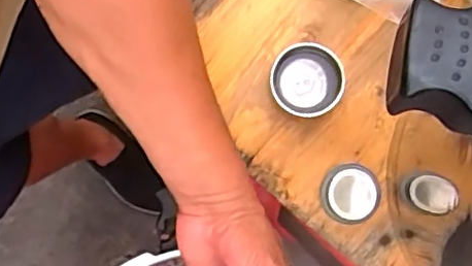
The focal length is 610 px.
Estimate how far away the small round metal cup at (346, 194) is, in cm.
60.4
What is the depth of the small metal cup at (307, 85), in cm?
61.3
